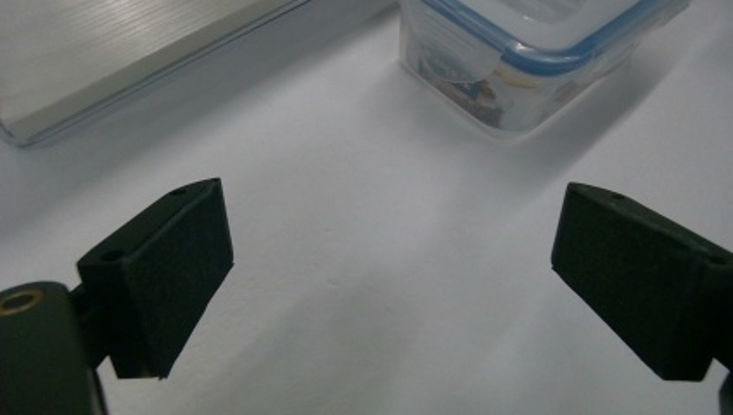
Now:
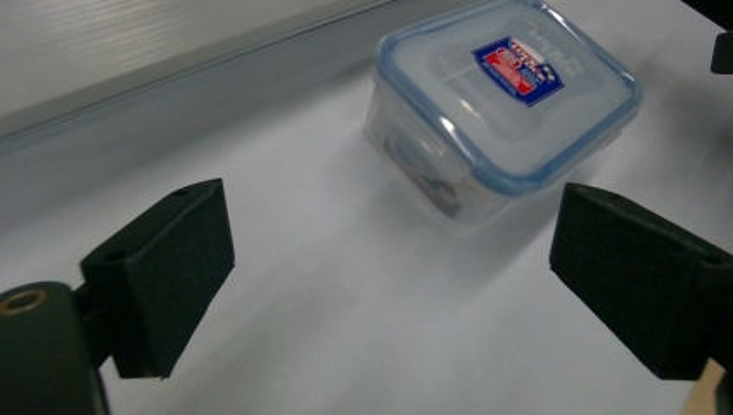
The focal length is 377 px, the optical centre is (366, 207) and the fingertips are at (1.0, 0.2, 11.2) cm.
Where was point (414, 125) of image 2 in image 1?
[439, 28]
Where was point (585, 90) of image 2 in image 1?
out of view
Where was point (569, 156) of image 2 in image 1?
[617, 27]
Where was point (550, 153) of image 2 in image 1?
[594, 27]
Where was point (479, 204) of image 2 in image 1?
[523, 102]
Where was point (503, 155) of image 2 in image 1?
[541, 37]
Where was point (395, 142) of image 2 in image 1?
[427, 60]
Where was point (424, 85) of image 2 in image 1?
out of view
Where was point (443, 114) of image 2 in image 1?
[465, 7]
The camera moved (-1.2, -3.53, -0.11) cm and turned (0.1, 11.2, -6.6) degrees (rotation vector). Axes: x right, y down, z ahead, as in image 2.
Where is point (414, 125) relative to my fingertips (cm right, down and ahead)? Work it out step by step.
Match in image 1: (439, 28)
Lens distortion: small
Without the rotation = (439, 28) rotated by (-0.1, -11.2, 6.6) degrees = (384, 38)
Parallax in y = 38 − 125 = -87 px
Pixels from centre = 38 − 207 = -169 px
Depth = (focal length × move down − pixels from centre × move ahead) ÷ parallax = (377 × (-3.53) − (-169) × (-0.11)) ÷ (-87) = (-1330.81 − 18.59) ÷ (-87) = -1349.4 ÷ (-87) = 15.5 cm
Right of the camera = (x − centre x) × depth ÷ focal length = (414 − 366) × 15.5 ÷ 377 = 2.0 cm
Down from the camera = (y − centre y) × depth ÷ focal length = (125 − 207) × 15.5 ÷ 377 = -3.4 cm
Offset = (right, down, depth) − fingertips = (2.0, -3.4, 15.5) − (1.0, 0.2, 11.2) = (1.0, -3.6, 4.3) cm
Between the fingers? no
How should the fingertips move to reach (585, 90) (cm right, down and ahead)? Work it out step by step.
Match in image 1: out of view, so can't triangulate
Estimated depth ≈ 17.5 cm
Right of the camera ≈ 10.3 cm
Down from the camera ≈ -5.5 cm
Offset = (right, down, depth) − fingertips = (10.3, -5.5, 17.5) − (1.0, 0.2, 11.2) = (9.3, -5.7, 6.3) cm
Between the fingers? no
